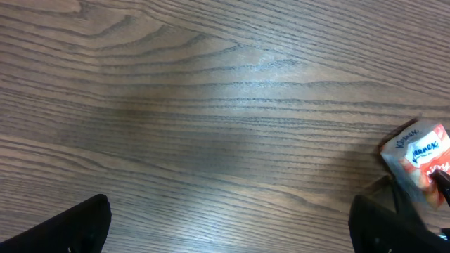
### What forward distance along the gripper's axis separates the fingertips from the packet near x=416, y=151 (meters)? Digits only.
0.104

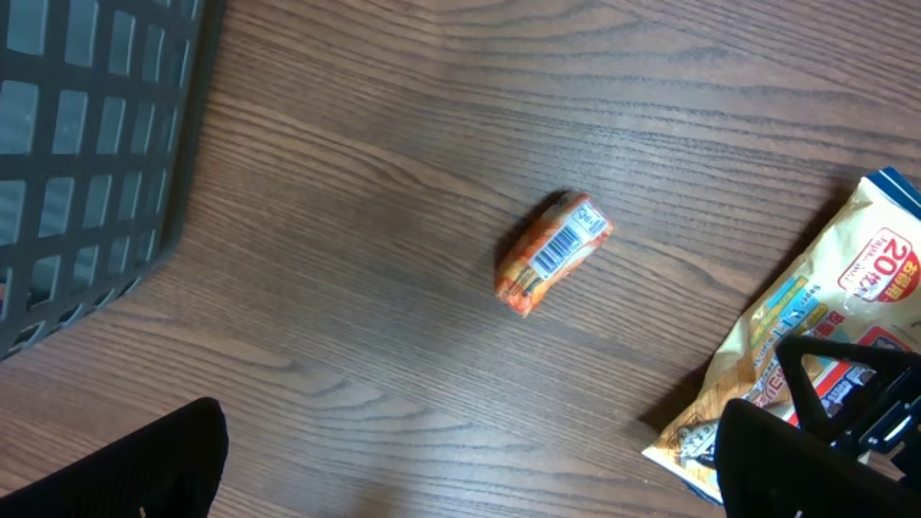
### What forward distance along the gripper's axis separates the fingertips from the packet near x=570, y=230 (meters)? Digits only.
0.161

